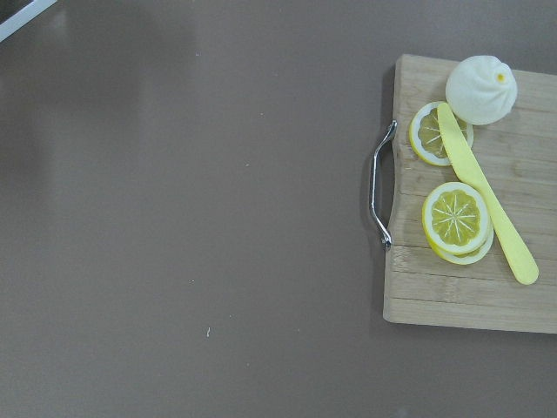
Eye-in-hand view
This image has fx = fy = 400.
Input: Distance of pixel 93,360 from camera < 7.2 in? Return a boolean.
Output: False
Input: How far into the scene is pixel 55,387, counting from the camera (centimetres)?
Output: 31.8 cm
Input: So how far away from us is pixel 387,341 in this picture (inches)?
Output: 13.7 in
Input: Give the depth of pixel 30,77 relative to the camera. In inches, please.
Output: 13.6 in
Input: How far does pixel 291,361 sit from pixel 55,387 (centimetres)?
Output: 18.9 cm
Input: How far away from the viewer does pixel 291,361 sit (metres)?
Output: 0.339 m
